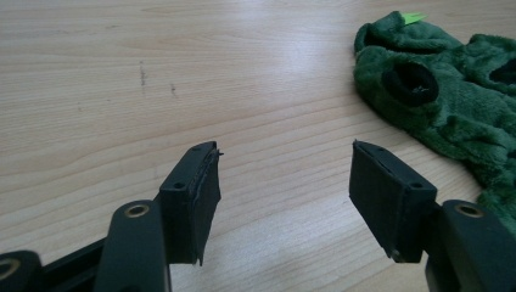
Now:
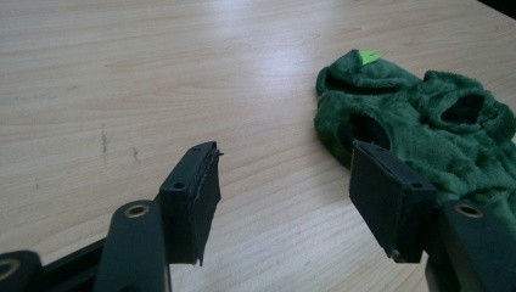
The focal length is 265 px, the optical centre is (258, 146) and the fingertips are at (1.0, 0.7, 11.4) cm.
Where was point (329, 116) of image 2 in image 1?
[370, 66]
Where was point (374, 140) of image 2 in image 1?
[422, 84]
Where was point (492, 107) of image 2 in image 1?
out of view
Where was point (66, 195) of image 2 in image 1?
[107, 119]
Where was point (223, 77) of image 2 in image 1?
[259, 29]
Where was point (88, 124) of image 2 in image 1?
[127, 60]
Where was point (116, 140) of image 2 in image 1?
[154, 76]
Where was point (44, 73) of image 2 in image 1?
[84, 12]
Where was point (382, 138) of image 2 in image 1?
[431, 83]
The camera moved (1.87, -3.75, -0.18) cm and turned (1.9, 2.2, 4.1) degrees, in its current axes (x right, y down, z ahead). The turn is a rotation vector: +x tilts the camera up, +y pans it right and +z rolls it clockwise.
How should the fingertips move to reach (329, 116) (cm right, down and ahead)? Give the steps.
Same point in image 1: (370, 66)
Lens distortion: small
With the camera's turn undone = (370, 66) rotated by (-1.9, -2.2, -4.1) degrees = (352, 69)
Parallax in y = 69 - 116 = -47 px
Pixels from centre = 69 - 146 = -77 px
Depth = (focal length · move down - pixels from centre · move ahead) / parallax = (265 · (-3.75) - (-77) · (-0.18)) / (-47) = (-993.75 - 13.86) / (-47) = -1007.61 / (-47) = 21.4 cm
Right of the camera = (x - centre x) · depth / focal length = (329 - 258) · 21.4 / 265 = 5.7 cm
Down from the camera = (y - centre y) · depth / focal length = (116 - 146) · 21.4 / 265 = -2.4 cm
Offset = (right, down, depth) - fingertips = (5.7, -2.4, 21.4) - (1.0, 0.7, 11.4) = (4.7, -3.1, 10.0) cm
Between the fingers? no
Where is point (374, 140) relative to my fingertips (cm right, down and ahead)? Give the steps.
Same point in image 1: (422, 84)
Lens distortion: small
With the camera's turn undone = (422, 84) rotated by (-1.9, -2.2, -4.1) degrees = (403, 84)
Parallax in y = 84 - 140 = -56 px
Pixels from centre = 84 - 146 = -62 px
Depth = (focal length · move down - pixels from centre · move ahead) / parallax = (265 · (-3.75) - (-62) · (-0.18)) / (-56) = (-993.75 - 11.16) / (-56) = -1004.91 / (-56) = 17.9 cm
Right of the camera = (x - centre x) · depth / focal length = (374 - 258) · 17.9 / 265 = 7.8 cm
Down from the camera = (y - centre y) · depth / focal length = (140 - 146) · 17.9 / 265 = -0.4 cm
Offset = (right, down, depth) - fingertips = (7.8, -0.4, 17.9) - (1.0, 0.7, 11.4) = (6.8, -1.1, 6.5) cm
Between the fingers? no
